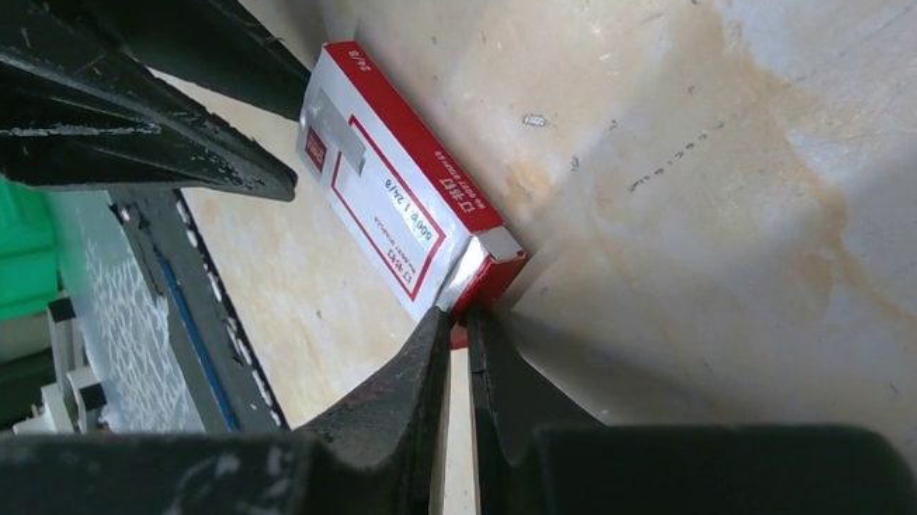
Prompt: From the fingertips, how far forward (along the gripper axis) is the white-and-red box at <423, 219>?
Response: 1.3 centimetres

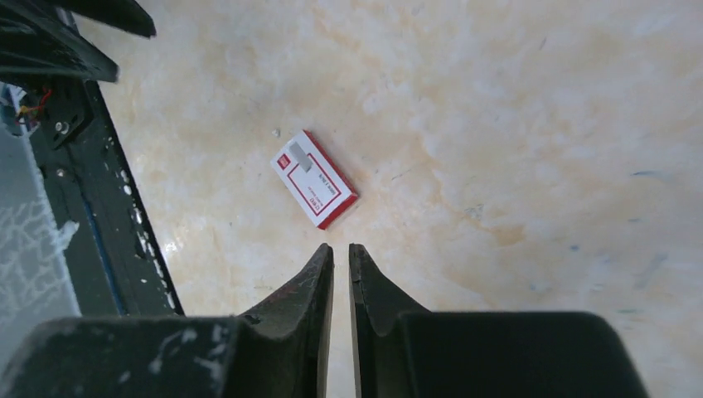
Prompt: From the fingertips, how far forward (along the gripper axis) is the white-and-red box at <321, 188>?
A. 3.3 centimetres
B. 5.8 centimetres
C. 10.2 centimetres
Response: C. 10.2 centimetres

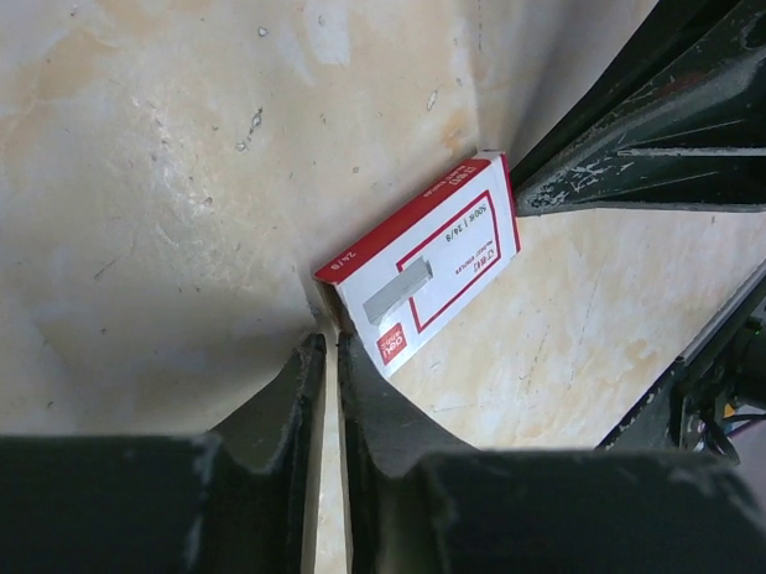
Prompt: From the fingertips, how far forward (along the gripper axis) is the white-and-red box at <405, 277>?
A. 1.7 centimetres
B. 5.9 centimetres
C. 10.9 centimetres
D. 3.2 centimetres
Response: A. 1.7 centimetres

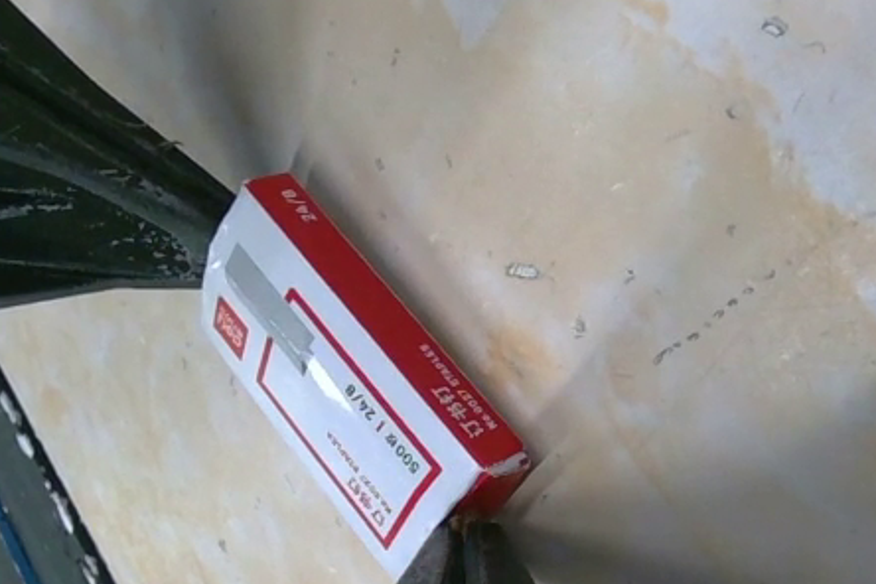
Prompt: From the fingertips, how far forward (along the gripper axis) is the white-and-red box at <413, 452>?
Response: 0.6 centimetres

